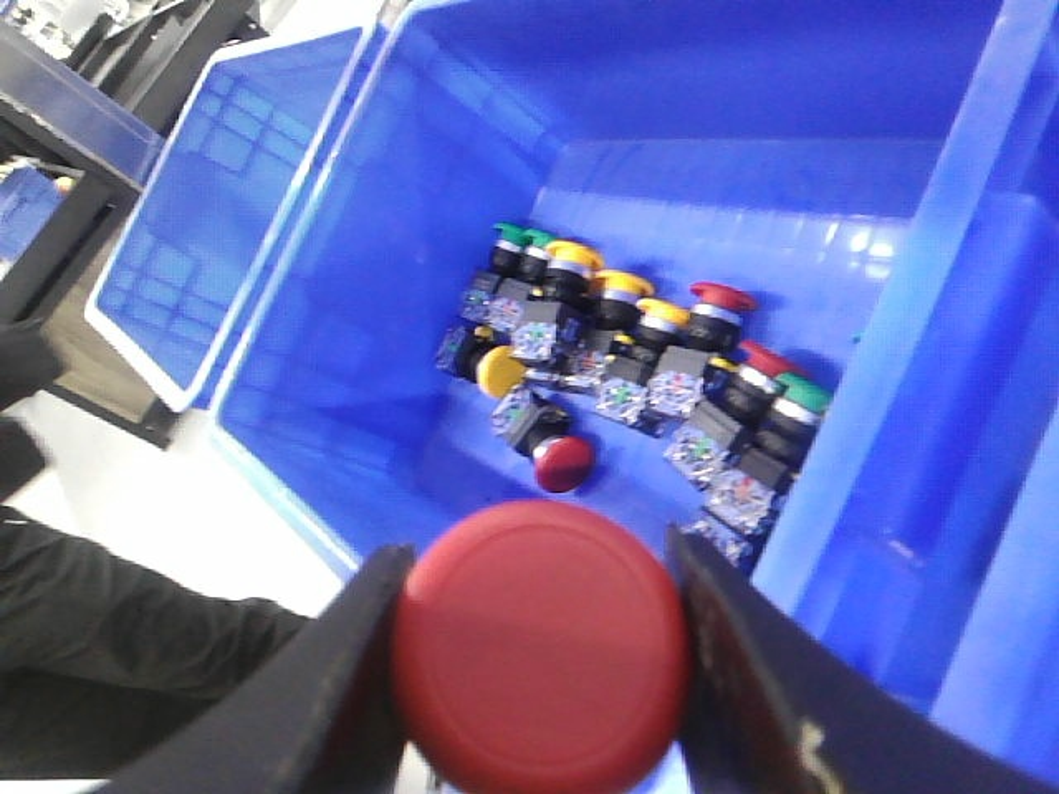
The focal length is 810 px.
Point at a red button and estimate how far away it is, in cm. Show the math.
Location: (541, 654)
Edge pixels: (392, 647), (687, 647)
Size in pixels = 687 - 392 = 295 px
Real size ≈ 3.5 cm
Distance = focal length · real size / size in pixels = 810 · 3.5 / 295 = 9.6 cm
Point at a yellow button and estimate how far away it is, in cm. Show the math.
Location: (498, 373)
Edge pixels: (484, 355), (512, 388)
Size in pixels = √((512 - 484)² + (388 - 355)²) = 43 px
Real size ≈ 2.9 cm
Distance = focal length · real size / size in pixels = 810 · 2.9 / 43 = 54.6 cm
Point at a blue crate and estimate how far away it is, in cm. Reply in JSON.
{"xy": [182, 282], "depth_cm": 90.9}
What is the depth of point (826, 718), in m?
0.070
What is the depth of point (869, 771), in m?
0.062
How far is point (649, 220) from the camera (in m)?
0.539
